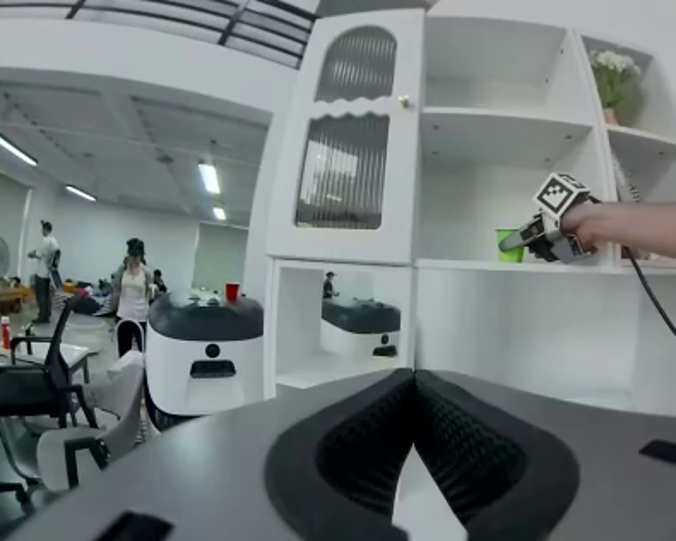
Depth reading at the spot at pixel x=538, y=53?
about 42.9cm
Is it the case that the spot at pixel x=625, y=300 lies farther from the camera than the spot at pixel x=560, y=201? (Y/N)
Y
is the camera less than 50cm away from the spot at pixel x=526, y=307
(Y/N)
N
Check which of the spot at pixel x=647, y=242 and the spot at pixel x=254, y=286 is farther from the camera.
the spot at pixel x=254, y=286
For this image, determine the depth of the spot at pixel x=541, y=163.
about 52.6cm
